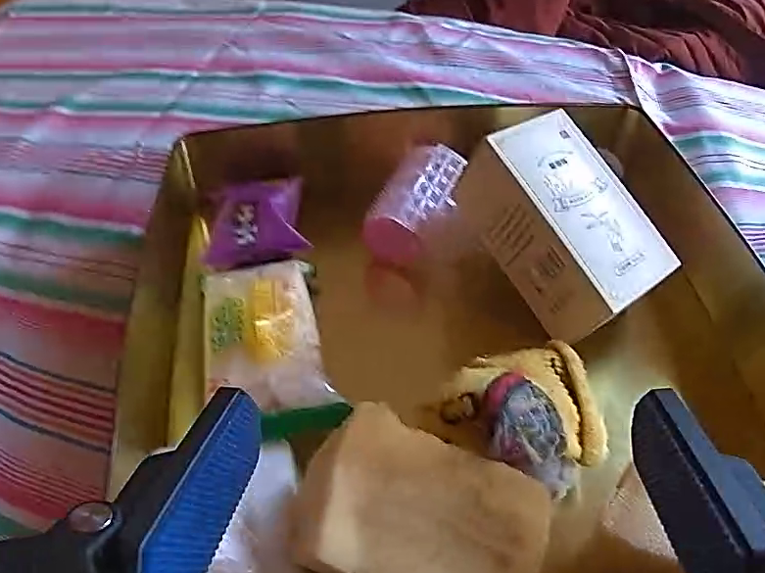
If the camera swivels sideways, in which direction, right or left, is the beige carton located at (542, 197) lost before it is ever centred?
left
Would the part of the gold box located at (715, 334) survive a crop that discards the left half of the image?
yes
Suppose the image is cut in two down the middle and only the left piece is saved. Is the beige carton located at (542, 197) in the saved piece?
no
